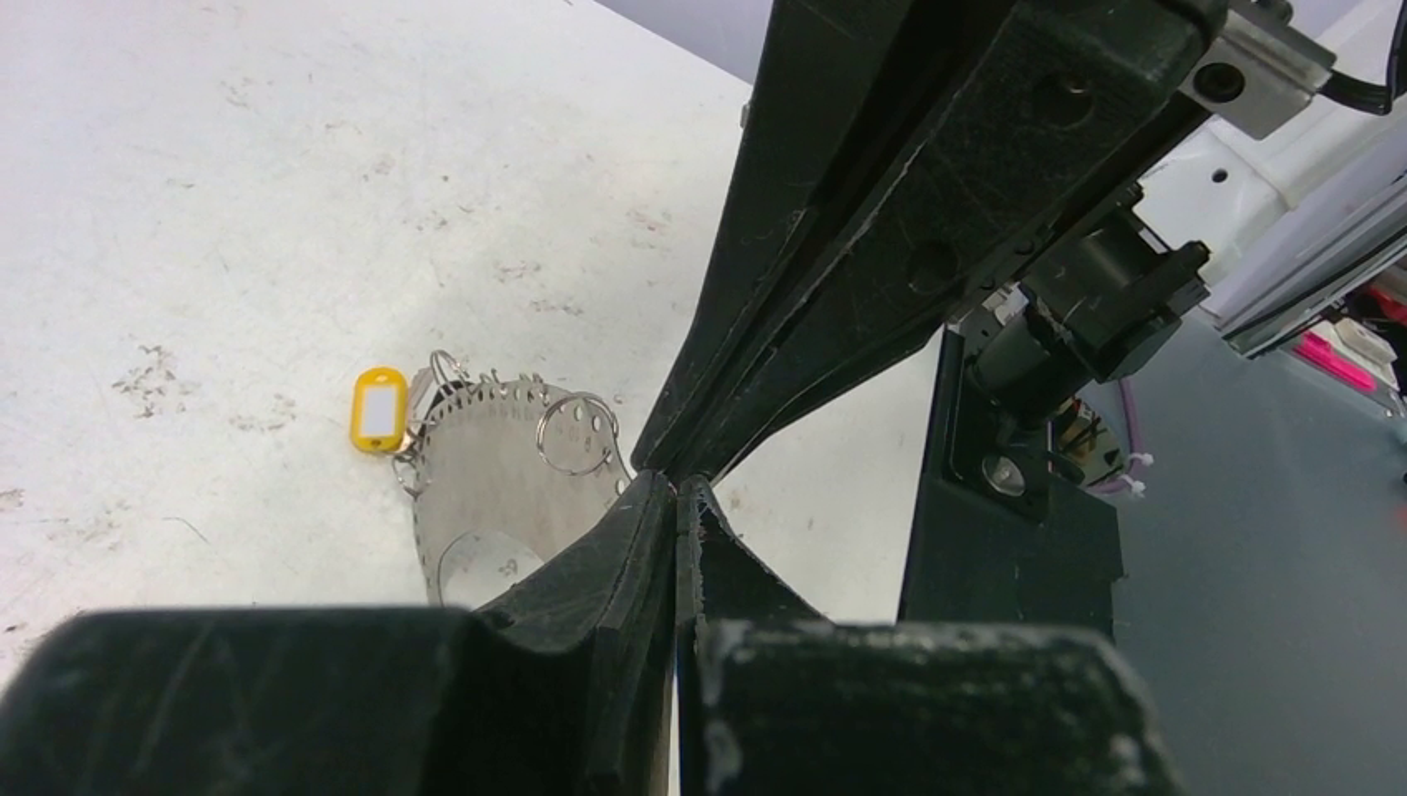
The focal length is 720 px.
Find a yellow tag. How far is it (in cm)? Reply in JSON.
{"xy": [379, 398], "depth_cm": 32.8}
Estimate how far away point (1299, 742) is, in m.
0.404
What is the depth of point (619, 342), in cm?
40.7
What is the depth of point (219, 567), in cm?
26.7
